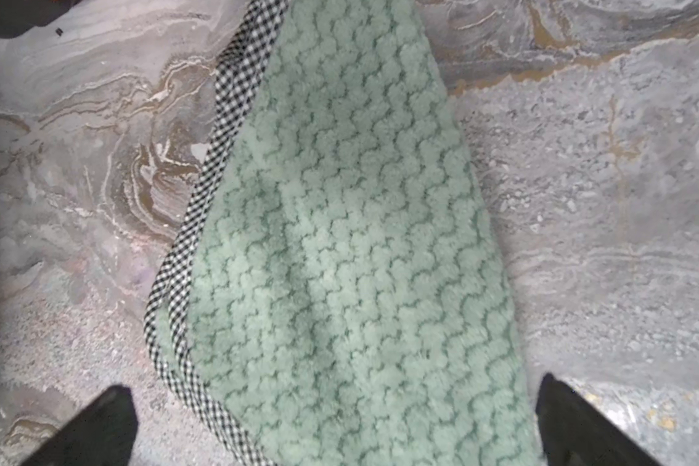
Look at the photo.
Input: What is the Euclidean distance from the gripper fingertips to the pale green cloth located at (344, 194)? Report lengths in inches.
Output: 3
